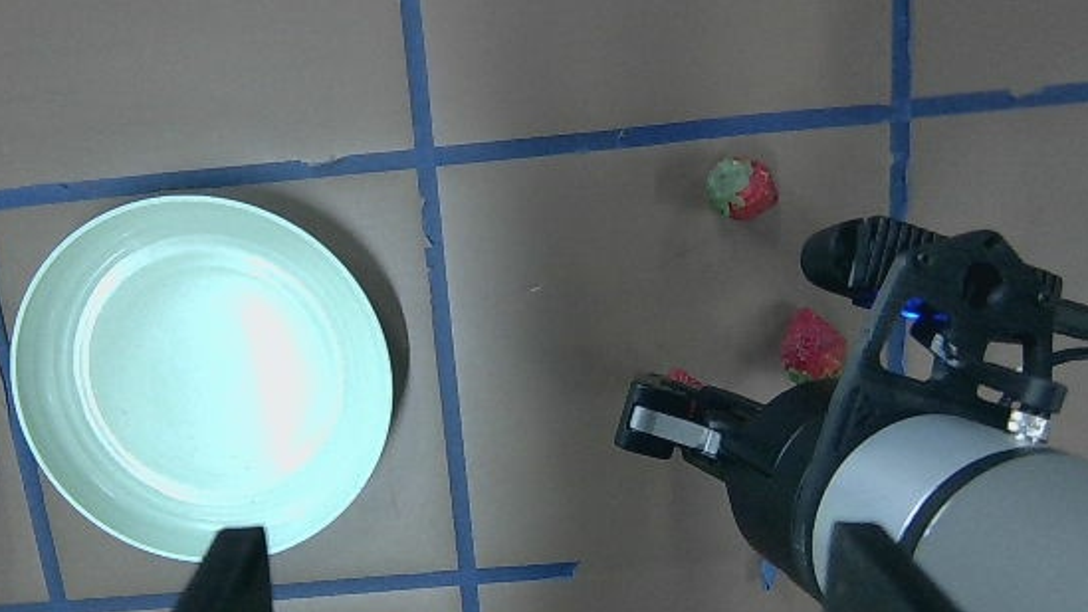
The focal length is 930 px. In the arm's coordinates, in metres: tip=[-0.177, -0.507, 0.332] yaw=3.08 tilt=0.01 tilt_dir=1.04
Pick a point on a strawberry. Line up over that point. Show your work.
Strawberry: at (738, 185)
Where the gripper would land: (518, 265)
Offset right in the image ~ 0.105 m
Offset up in the image ~ 0.042 m
Image right, in the arm's axes = (cos(yaw), sin(yaw)) = (cos(3.08), sin(3.08)) = (-0.998, 0.062)
Image up, in the arm's axes = (-sin(yaw), cos(yaw)) = (-0.062, -0.998)
Move = offset right * image right + offset up * image up = 0.105 * (-0.998, 0.062) + 0.042 * (-0.062, -0.998) = (-0.107, -0.035) m
Goal = tip + move = (-0.177, -0.507) + (-0.107, -0.035) = (-0.284, -0.542) m
Length of the move = sqrt((-0.107)**2 + (-0.035)**2) = 0.113 m
Already lined up (within 0.02 m)? 0.113 >= 0.02, so no
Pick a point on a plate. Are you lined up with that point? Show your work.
Plate: at (201, 379)
Where the gripper would land: (518, 265)
Offset right in the image ~ -0.170 m
Offset up in the image ~ -0.058 m
Image right, in the arm's axes = (cos(yaw), sin(yaw)) = (cos(3.08), sin(3.08)) = (-0.998, 0.062)
Image up, in the arm's axes = (-sin(yaw), cos(yaw)) = (-0.062, -0.998)
Move = offset right * image right + offset up * image up = -0.170 * (-0.998, 0.062) + (-0.058) * (-0.062, -0.998) = (0.173, 0.047) m
Goal = tip + move = (-0.177, -0.507) + (0.173, 0.047) = (-0.004, -0.460) m
Length of the move = sqrt(0.173**2 + 0.047**2) = 0.179 m
Lined up (within 0.02 m)? 0.179 >= 0.02, so no
